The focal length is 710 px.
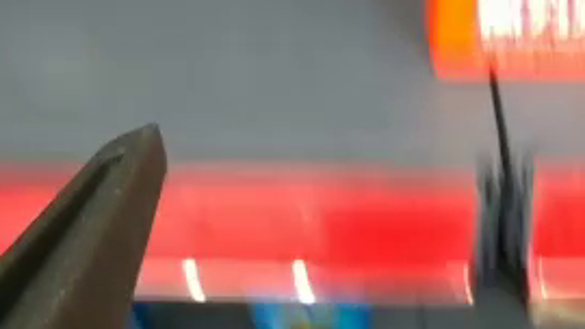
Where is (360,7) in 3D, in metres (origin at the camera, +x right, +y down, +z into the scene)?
(0.030, -0.066, 0.296)

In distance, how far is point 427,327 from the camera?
63.6 cm

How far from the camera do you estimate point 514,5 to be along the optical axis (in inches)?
9.48

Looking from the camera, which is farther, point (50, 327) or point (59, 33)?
point (59, 33)

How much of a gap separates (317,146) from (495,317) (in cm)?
45.0

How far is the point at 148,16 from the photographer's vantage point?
301 millimetres

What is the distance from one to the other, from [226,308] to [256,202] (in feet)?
1.458

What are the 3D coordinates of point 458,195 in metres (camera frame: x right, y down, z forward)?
(0.056, 0.011, 0.232)

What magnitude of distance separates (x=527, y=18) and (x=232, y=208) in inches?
4.89

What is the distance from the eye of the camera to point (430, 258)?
0.241m

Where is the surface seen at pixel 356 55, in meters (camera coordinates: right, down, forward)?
(0.026, -0.043, 0.277)

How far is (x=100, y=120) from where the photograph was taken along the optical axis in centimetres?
26.4

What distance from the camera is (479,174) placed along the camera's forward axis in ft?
0.766

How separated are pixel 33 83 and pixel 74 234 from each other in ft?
0.647

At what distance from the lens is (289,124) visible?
25.6cm

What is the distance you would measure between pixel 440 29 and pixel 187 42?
10.2cm

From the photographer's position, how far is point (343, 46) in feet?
0.919

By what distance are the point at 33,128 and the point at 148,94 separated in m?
0.041

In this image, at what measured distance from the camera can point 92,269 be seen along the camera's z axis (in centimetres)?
9.6

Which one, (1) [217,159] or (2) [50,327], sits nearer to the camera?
(2) [50,327]
